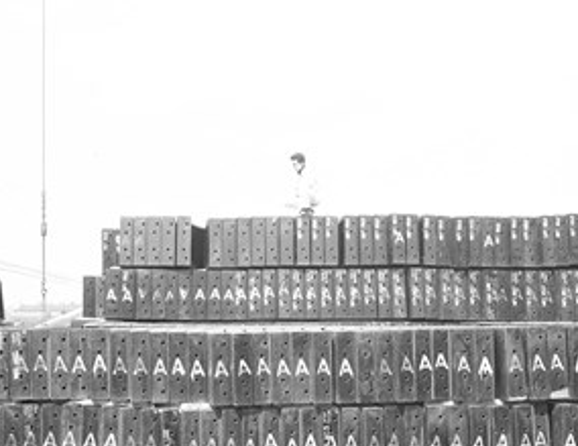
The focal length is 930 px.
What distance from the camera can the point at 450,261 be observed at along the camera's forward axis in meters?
17.5

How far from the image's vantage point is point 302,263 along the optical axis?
1741cm

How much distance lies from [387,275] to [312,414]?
122 inches

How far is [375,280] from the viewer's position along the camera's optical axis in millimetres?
17409

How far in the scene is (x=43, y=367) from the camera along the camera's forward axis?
1609 centimetres

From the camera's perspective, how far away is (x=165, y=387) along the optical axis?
1597cm

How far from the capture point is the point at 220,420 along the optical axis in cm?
1586

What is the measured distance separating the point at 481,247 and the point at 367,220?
216 centimetres

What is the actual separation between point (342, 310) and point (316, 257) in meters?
1.10

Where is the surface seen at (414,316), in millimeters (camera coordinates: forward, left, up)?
(17248, -2287, -1734)

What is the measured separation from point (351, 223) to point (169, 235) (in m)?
3.38

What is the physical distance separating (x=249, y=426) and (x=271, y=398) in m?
0.62

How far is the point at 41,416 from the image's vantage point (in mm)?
15853

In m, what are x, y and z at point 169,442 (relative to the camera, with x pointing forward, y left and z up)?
(15.71, 2.03, -3.76)

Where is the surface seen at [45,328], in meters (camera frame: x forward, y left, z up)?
(16.28, 4.31, -1.88)

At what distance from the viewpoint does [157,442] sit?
15726 mm

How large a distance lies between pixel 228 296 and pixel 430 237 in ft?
12.8

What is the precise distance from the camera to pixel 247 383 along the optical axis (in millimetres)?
15969
